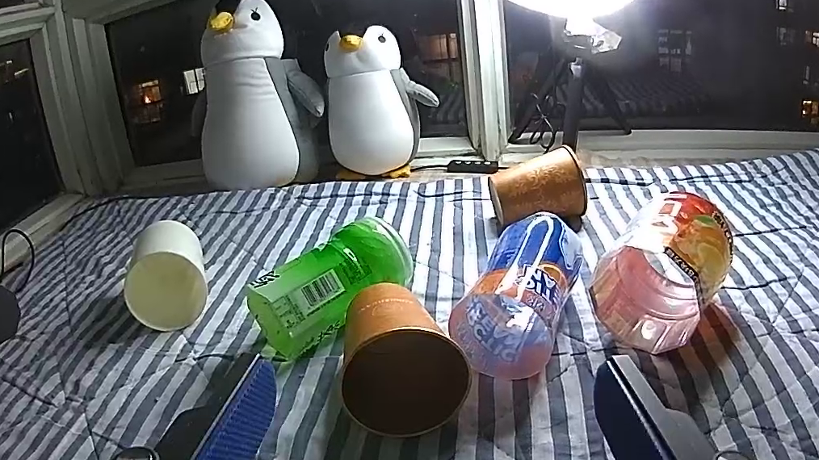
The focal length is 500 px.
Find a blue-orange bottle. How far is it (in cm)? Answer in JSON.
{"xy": [504, 321], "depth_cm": 28.5}
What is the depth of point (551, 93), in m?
0.668
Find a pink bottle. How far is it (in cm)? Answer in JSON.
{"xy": [657, 281], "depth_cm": 29.1}
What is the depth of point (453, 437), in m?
0.273
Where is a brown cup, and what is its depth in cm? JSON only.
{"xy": [405, 375], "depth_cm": 28.3}
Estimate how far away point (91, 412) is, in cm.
29.3
